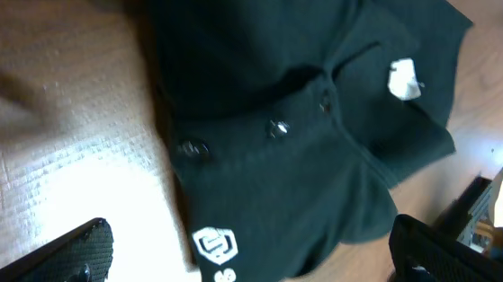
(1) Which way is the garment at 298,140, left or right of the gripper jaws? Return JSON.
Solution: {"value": "right"}
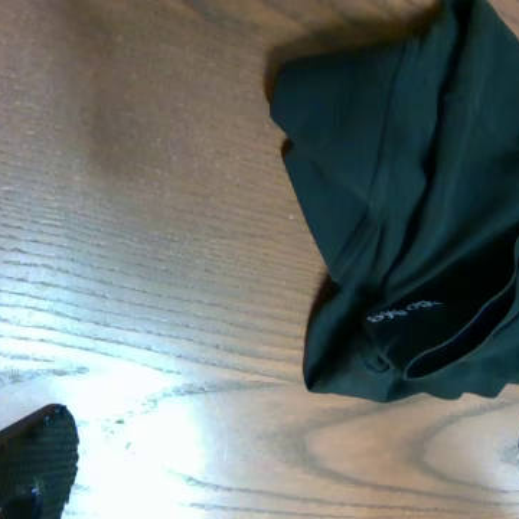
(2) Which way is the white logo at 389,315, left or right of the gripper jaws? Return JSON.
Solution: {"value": "right"}
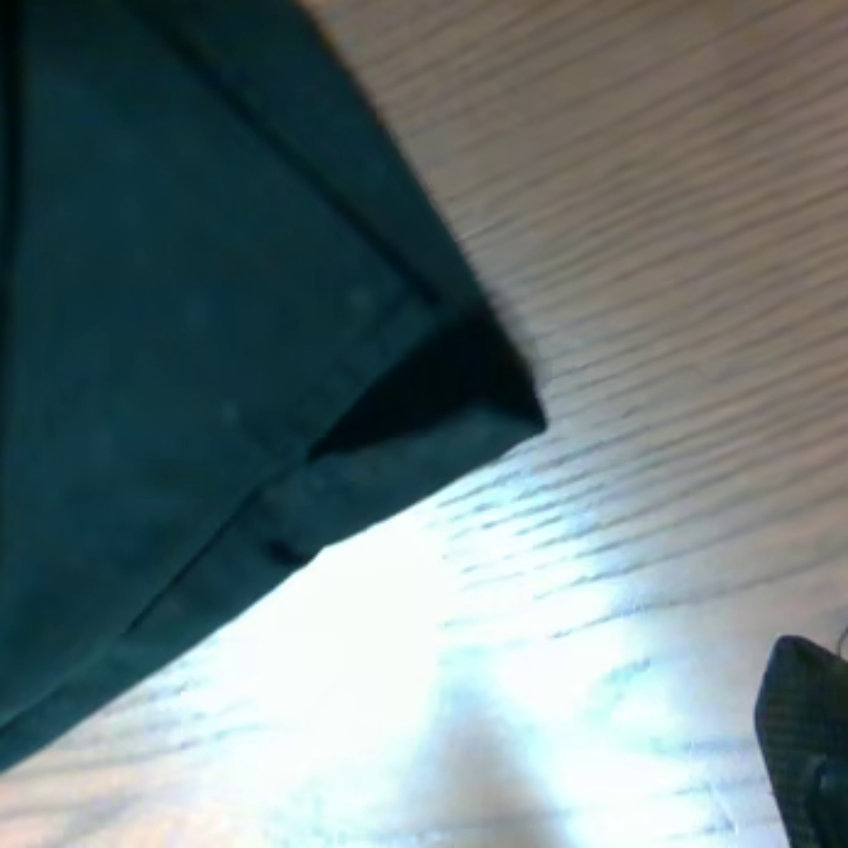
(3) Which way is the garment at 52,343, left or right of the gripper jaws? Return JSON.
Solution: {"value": "left"}
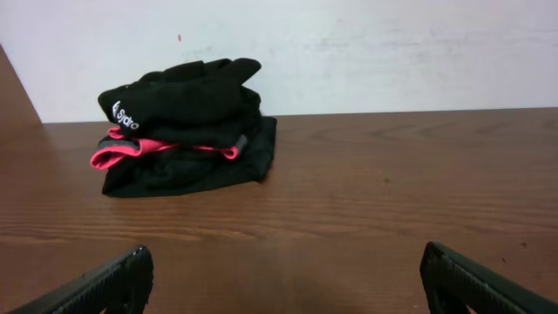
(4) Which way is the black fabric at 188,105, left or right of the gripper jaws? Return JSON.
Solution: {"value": "left"}
